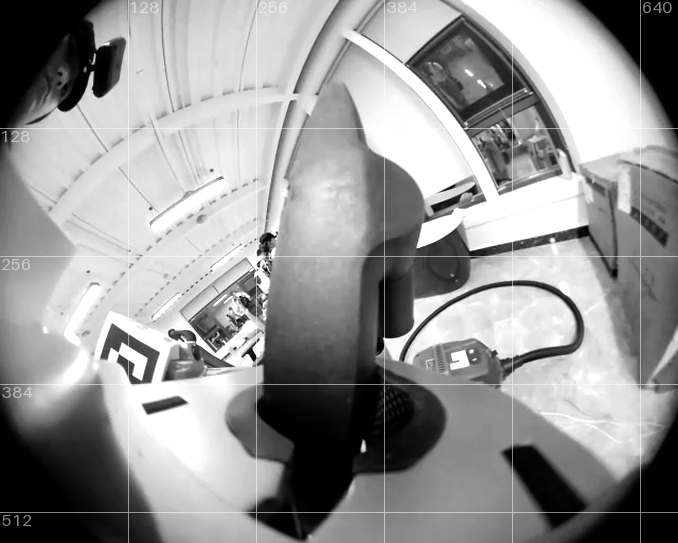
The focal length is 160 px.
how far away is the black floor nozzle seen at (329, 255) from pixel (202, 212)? The segment joining pixel (202, 212) and the black floor nozzle seen at (329, 255) has a length of 3.39 meters.
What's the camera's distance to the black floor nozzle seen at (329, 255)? The image puts the black floor nozzle seen at (329, 255) at a depth of 0.06 meters.
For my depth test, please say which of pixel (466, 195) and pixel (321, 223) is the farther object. Of pixel (466, 195) and pixel (321, 223), the one farther from the camera is pixel (466, 195).
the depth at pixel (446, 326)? Pixel (446, 326) lies at roughly 0.95 meters from the camera.
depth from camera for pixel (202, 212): The range from the camera to pixel (202, 212) is 2.20 meters.
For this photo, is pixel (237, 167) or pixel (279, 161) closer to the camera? Between pixel (237, 167) and pixel (279, 161), the one more in the foreground is pixel (237, 167).
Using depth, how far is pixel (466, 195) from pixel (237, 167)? The vector from pixel (466, 195) to pixel (237, 167) has a length of 3.20 meters.
